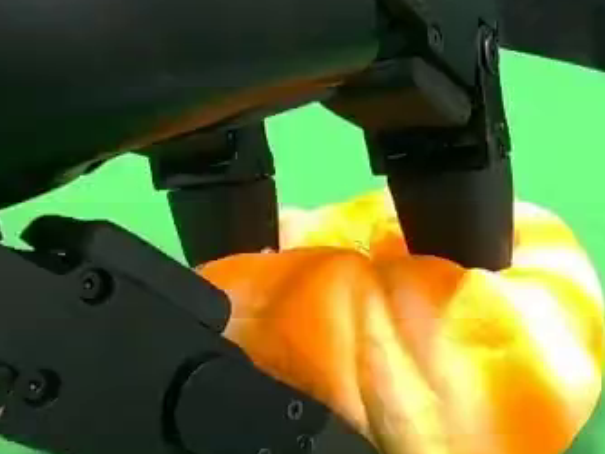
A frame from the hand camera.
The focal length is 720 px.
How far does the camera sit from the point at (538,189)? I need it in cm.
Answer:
The point at (538,189) is at a depth of 29.5 cm.
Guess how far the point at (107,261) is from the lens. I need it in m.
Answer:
The depth of the point at (107,261) is 0.093 m.
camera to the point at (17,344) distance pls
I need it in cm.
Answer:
The point at (17,344) has a depth from the camera of 8.3 cm.
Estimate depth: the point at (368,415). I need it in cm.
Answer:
The distance from the camera to the point at (368,415) is 13.1 cm.
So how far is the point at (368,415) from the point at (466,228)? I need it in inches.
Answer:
The distance of the point at (368,415) from the point at (466,228) is about 1.6 in.
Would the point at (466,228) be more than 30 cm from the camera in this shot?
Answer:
No
